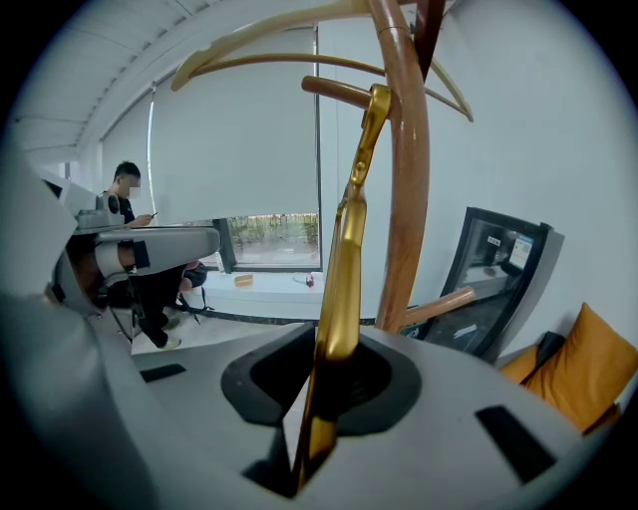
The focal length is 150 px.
The spot at pixel (289,278) sits 123.8 cm from the camera.
The distance between the camera and the spot at pixel (367,299) comes out to 112.0 cm.
From where the picture was taken, the spot at pixel (188,241) is about 9.1 cm away.
